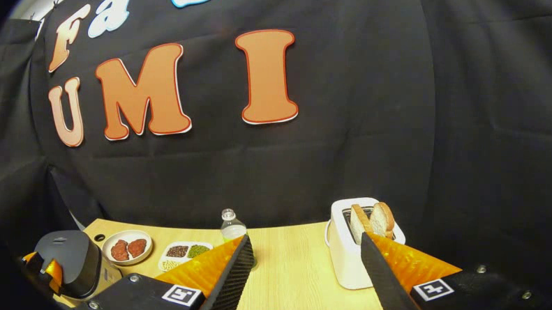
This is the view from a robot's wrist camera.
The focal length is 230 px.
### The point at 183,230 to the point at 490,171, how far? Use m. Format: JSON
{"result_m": 1.003}

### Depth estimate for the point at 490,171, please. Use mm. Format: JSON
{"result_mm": 410}

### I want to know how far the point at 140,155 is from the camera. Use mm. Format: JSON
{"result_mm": 663}

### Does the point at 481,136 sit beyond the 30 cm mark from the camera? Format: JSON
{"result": true}

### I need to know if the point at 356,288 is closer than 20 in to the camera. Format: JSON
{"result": true}

